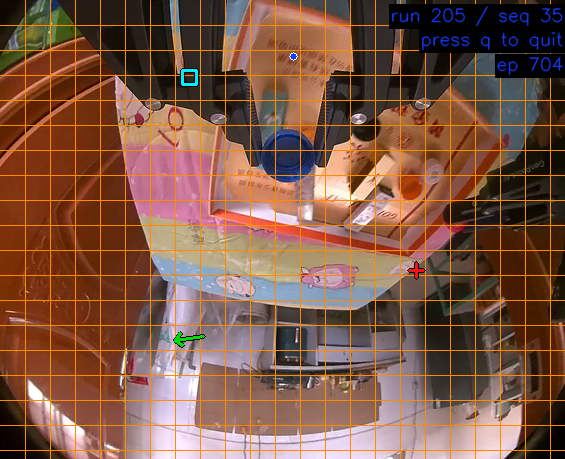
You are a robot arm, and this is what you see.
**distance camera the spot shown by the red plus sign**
166.9 cm.

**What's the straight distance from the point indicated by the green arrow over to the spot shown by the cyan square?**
134.1 cm.

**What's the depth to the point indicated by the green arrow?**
98.5 cm.

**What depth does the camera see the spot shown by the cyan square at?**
5.4 cm.

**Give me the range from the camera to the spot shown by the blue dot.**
14.8 cm.

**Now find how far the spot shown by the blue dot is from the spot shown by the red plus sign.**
201.3 cm.

